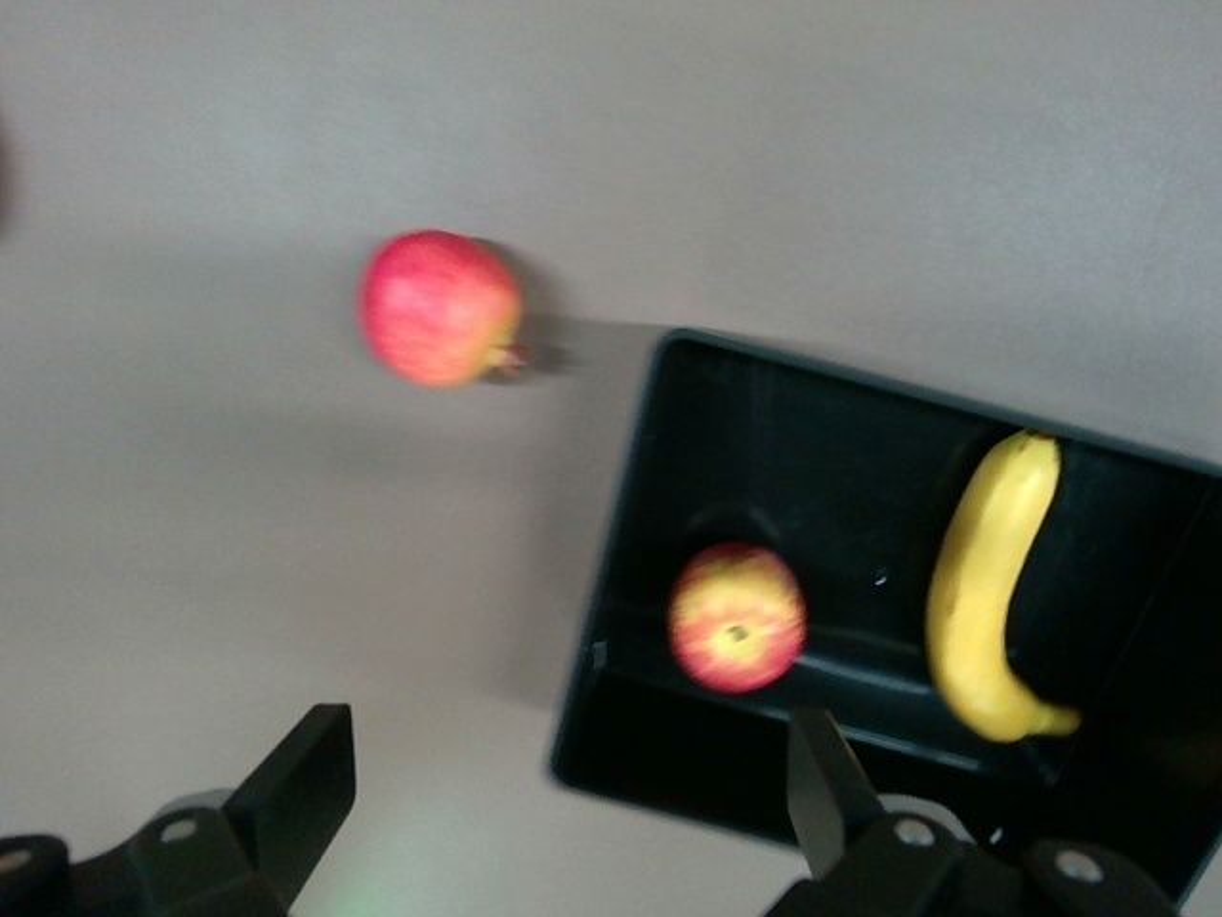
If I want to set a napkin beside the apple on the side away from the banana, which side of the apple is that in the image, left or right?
left

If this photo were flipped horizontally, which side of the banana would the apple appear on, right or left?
right

